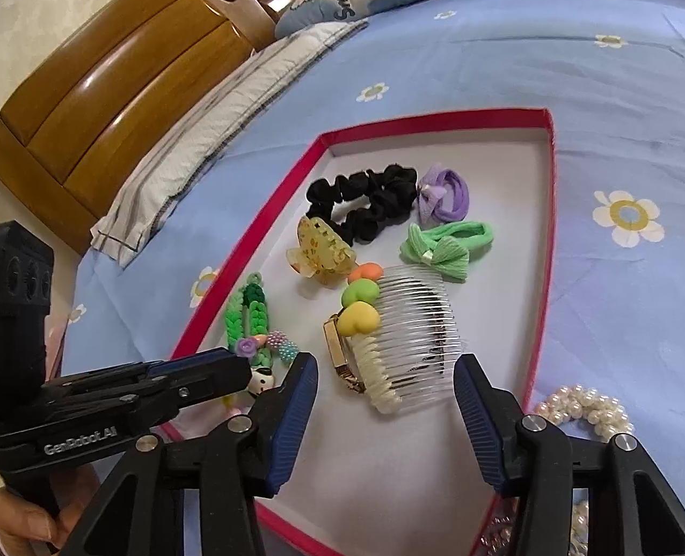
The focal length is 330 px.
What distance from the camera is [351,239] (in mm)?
220

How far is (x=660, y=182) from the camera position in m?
0.127

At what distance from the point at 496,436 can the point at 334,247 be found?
144 millimetres

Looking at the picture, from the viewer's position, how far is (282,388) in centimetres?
9.6

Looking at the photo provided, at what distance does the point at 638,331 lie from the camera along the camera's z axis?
103mm

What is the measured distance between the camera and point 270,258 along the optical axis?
261 mm

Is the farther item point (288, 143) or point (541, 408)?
point (288, 143)

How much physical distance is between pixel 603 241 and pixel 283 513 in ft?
0.725

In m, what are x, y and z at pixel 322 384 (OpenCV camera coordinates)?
(-0.011, 0.057, 0.171)

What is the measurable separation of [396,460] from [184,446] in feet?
0.311

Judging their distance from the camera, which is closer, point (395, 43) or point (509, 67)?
point (509, 67)

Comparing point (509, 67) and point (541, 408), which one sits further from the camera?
point (509, 67)

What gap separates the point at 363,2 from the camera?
63.6 cm

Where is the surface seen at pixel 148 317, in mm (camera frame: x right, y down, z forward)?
(-213, 43, 315)

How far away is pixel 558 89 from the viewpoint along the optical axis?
8.50 inches

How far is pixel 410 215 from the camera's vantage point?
21.3 cm
